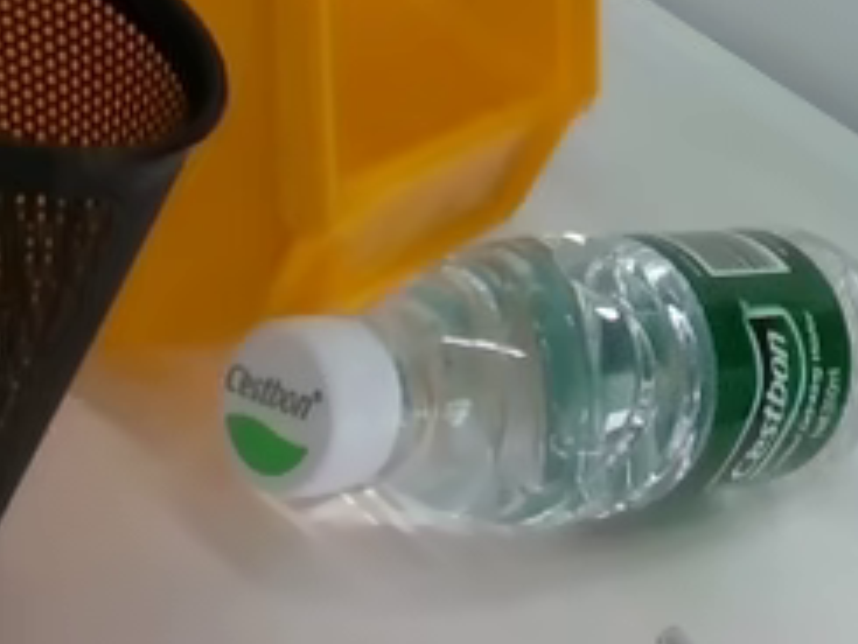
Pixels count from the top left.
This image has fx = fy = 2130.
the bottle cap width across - 0.03 m
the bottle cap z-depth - 0.37 m
